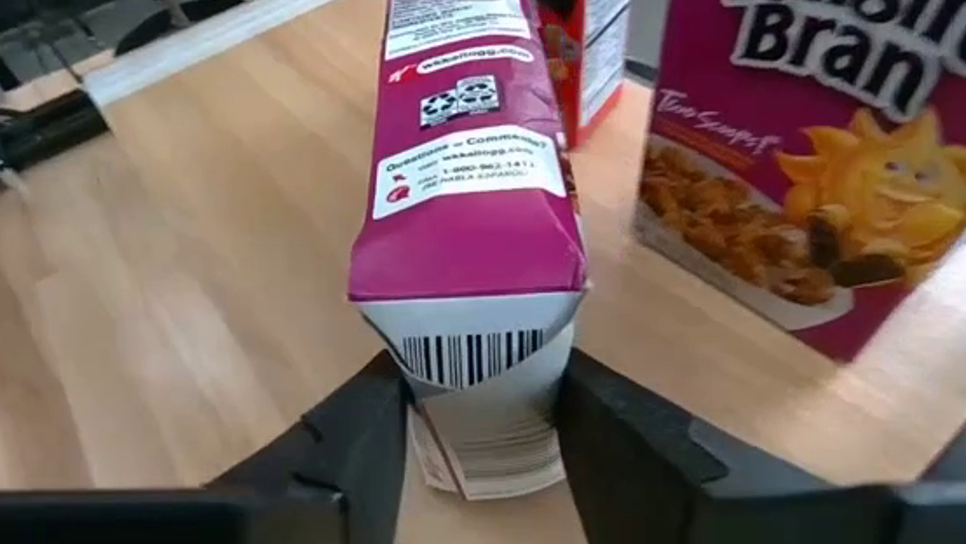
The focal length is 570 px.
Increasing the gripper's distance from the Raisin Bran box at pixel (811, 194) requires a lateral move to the left.
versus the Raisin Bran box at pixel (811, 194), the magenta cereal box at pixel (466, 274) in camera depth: closer
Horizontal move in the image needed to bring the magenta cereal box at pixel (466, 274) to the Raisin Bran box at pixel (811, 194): right.
